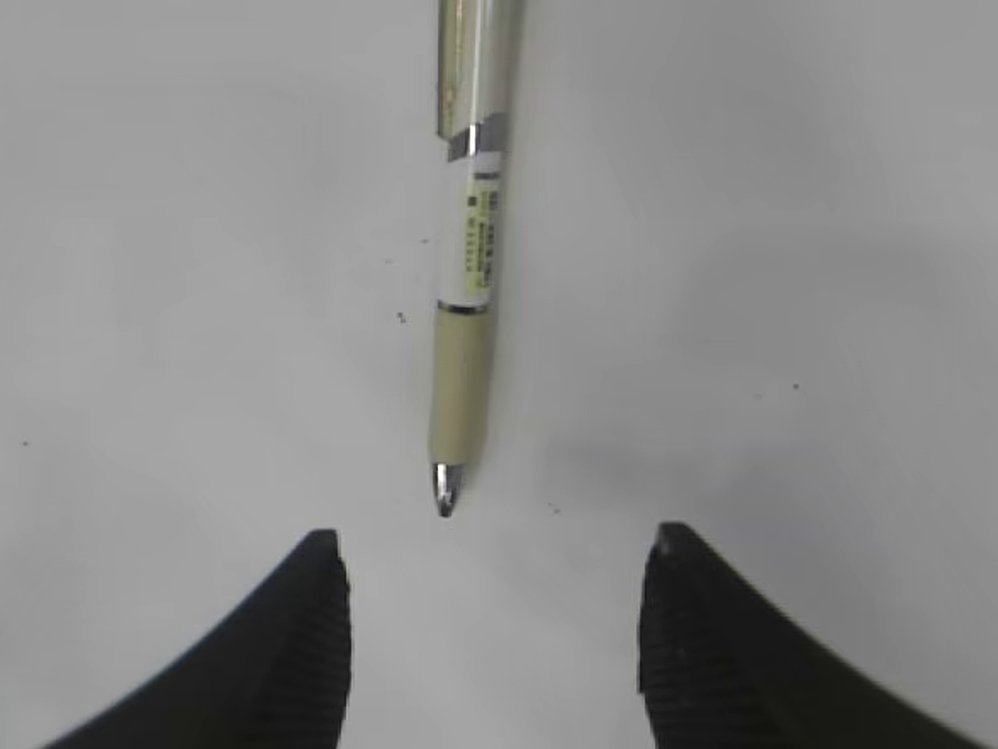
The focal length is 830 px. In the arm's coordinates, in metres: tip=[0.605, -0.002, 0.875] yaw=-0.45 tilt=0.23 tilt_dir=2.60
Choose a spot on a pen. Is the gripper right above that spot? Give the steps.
Pen: at (477, 26)
Going straight down, the gripper lands at: (563, 348)
Offset right in the picture ≈ -0.021 m
Offset up in the picture ≈ 0.070 m
Picture right, in the arm's axes = (cos(yaw), sin(yaw)) = (cos(-0.45), sin(-0.45)) = (0.900, -0.435)
Picture up, in the arm's axes = (-sin(yaw), cos(yaw)) = (0.435, 0.900)
Move = offset right × picture right + offset up × picture up = -0.021 × (0.900, -0.435) + 0.070 × (0.435, 0.900) = (0.012, 0.072) m
Goal = tip + move = (0.605, -0.002) + (0.012, 0.072) = (0.617, 0.070) m
Distance to move = √(0.012² + 0.072²) = 0.073 m
Lined up (within 0.02 m)? 0.073 ≥ 0.02, so no
